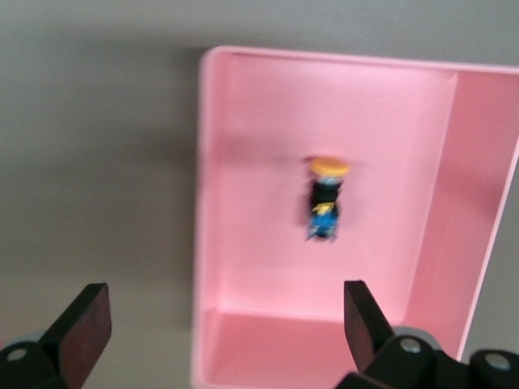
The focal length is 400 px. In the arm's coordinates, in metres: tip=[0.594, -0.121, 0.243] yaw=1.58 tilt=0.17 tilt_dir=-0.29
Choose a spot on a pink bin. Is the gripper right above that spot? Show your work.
Pink bin: at (428, 132)
Spot straight below the gripper: (253, 134)
Gap right in the picture ≈ 0.175 m
Gap up in the picture ≈ 0.001 m
Picture right, in the arm's axes = (cos(yaw), sin(yaw)) = (cos(1.58), sin(1.58)) = (-0.009, 1.000)
Picture up, in the arm's axes = (-sin(yaw), cos(yaw)) = (-1.000, -0.009)
Move = gap right · picture right + gap up · picture up = 0.175 · (-0.009, 1.000) + 0.001 · (-1.000, -0.009) = (-0.003, 0.175) m
New position = tip + move = (0.594, -0.121) + (-0.003, 0.175) = (0.591, 0.054) m
Distance to move = √((-0.003)² + 0.175²) = 0.175 m
Lined up (within 0.02 m)? 0.175 ≥ 0.02, so no
